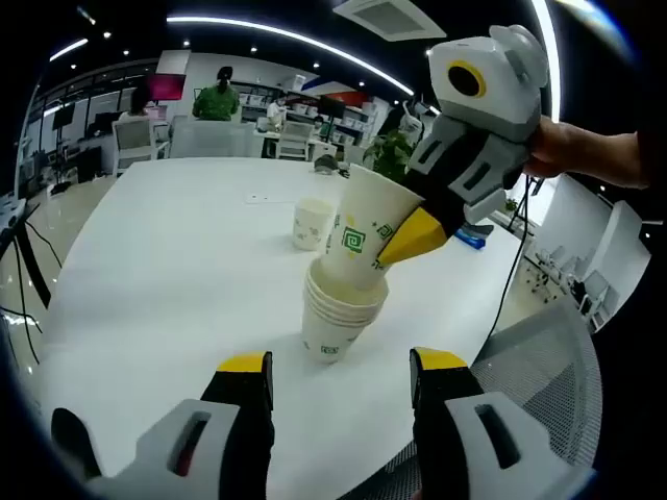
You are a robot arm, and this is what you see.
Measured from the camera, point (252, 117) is 4.034 metres away.
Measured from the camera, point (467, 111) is 0.103 metres away.
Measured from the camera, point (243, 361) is 0.087 metres away.
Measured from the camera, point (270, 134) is 2.664 metres away.
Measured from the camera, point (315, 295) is 0.175 metres away.
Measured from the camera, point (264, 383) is 0.073 metres away.
